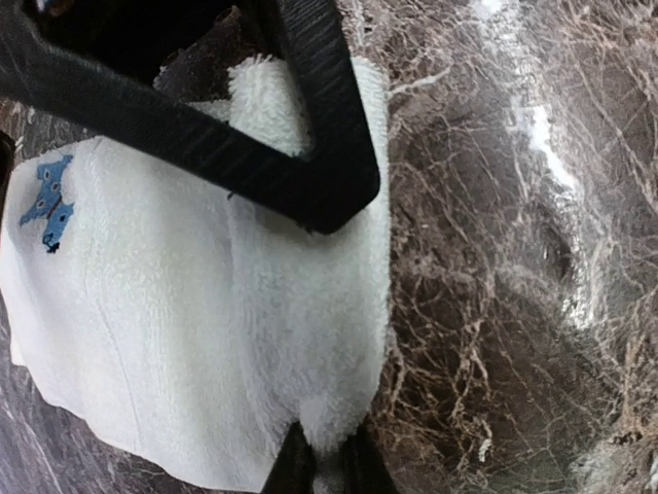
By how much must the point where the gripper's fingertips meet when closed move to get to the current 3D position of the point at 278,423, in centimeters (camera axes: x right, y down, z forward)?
(-1.5, -0.2, 0.2)

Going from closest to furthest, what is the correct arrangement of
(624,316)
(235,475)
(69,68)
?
(69,68)
(624,316)
(235,475)

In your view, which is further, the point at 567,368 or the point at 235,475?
the point at 235,475

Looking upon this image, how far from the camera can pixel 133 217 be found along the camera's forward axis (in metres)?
0.107

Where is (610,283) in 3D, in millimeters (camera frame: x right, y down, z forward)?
(78, 10, 73)

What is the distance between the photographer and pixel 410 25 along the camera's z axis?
89 mm

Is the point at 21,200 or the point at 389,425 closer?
the point at 389,425

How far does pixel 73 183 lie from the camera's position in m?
0.112

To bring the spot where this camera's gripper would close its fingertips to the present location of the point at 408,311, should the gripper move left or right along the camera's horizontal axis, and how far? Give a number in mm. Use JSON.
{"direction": "right", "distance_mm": 21}

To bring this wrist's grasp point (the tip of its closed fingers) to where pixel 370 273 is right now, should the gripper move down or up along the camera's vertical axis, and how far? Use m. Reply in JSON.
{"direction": "up", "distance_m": 0.048}

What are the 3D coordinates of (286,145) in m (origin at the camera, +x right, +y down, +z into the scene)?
(-0.006, -0.019, 0.064)

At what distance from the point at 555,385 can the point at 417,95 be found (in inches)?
3.55

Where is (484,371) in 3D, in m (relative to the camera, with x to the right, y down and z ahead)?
(0.045, 0.034, 0.085)

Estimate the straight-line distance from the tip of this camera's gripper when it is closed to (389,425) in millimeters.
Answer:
18

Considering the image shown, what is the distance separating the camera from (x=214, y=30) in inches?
4.40

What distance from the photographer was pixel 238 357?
0.100m

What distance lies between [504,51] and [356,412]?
4.23 inches

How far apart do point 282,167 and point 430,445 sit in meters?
0.088

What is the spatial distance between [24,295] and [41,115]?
109 millimetres

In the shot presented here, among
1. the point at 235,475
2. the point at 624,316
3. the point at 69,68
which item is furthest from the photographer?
the point at 235,475

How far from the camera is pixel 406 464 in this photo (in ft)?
0.305

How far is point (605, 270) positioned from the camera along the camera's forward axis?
0.240 feet

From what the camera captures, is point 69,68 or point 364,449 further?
point 364,449

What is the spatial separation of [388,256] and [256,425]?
66 mm

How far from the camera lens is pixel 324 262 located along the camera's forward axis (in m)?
0.083

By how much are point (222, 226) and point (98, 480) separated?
190 millimetres

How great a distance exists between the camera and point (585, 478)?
0.073 m
